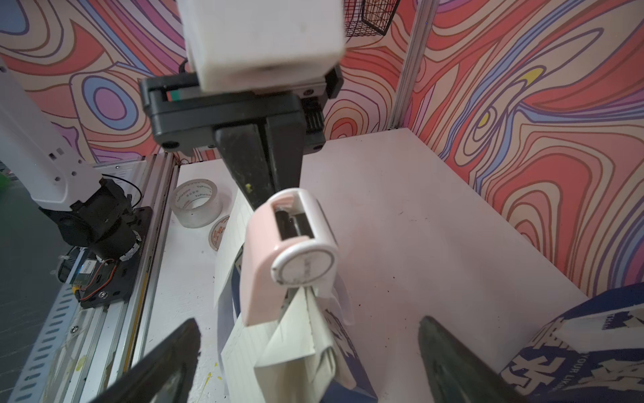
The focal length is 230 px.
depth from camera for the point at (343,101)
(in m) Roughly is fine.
0.70 m.
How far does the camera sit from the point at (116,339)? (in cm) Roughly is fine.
Approximately 34 cm.
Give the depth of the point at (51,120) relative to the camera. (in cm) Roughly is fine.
That's 52 cm.
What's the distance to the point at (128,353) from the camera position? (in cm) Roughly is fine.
Roughly 33 cm.
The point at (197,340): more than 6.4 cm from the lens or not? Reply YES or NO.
YES
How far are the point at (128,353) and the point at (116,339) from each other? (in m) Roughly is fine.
~0.03 m
